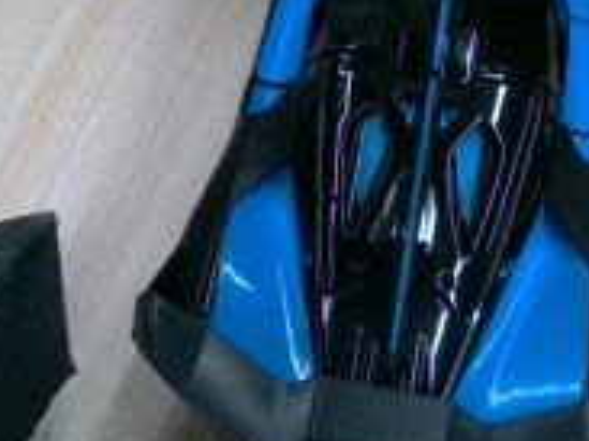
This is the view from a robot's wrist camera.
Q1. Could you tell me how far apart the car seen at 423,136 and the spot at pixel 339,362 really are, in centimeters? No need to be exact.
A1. 3 cm.

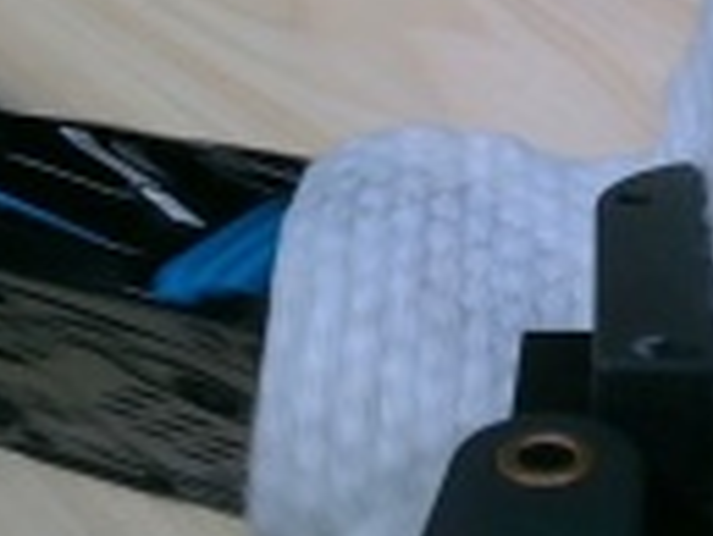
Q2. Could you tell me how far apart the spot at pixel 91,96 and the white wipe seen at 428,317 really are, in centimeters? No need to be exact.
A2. 16 cm.

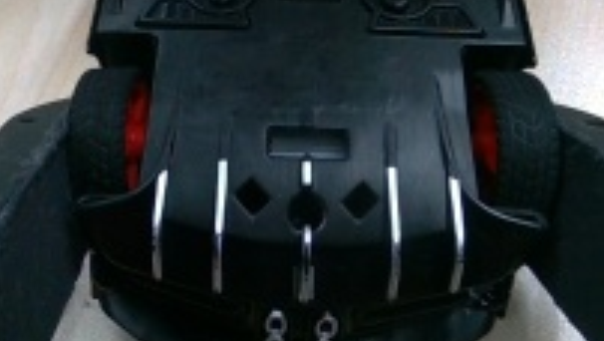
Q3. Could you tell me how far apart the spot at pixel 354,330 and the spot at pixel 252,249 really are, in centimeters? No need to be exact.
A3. 2 cm.

